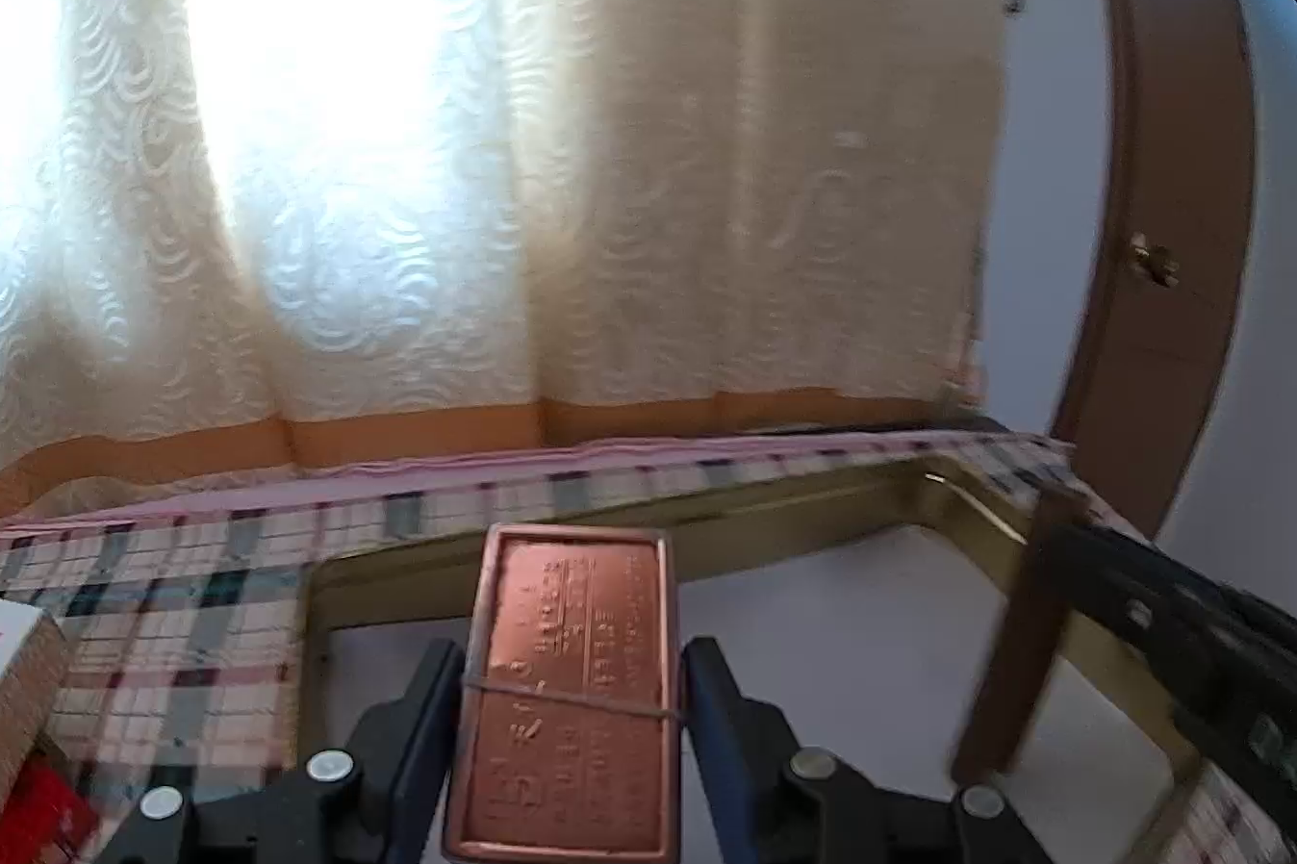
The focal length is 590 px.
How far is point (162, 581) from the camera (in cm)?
23.4
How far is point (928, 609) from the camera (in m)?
0.219
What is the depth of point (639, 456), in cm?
32.4
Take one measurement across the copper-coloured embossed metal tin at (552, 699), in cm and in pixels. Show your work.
Physical span: about 4.0 cm
Edges: (464, 695), (679, 706)
Span in the image = sqrt((679 - 464)^2 + (706 - 695)^2) = 215 px
